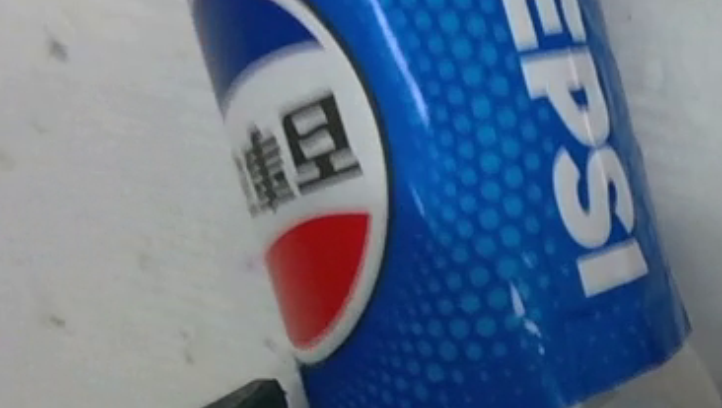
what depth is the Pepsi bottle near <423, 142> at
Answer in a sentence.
From the viewpoint of this photo, the Pepsi bottle near <423, 142> is 101 millimeters away.
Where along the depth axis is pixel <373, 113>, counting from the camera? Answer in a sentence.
Pixel <373, 113> appears at a camera distance of 103 millimeters.
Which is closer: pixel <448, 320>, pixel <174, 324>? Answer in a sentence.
Of pixel <448, 320> and pixel <174, 324>, the shallower in depth is pixel <448, 320>.
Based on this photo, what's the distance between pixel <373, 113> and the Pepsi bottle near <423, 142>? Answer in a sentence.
In the real scene, pixel <373, 113> and the Pepsi bottle near <423, 142> are separated by 7 millimeters, point to point.
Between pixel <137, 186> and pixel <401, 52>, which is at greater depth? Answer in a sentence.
Of pixel <137, 186> and pixel <401, 52>, the one farther from the camera is pixel <137, 186>.
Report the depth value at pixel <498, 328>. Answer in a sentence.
The picture puts pixel <498, 328> at a depth of 100 millimeters.
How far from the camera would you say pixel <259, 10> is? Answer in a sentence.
The depth at pixel <259, 10> is 109 millimeters.
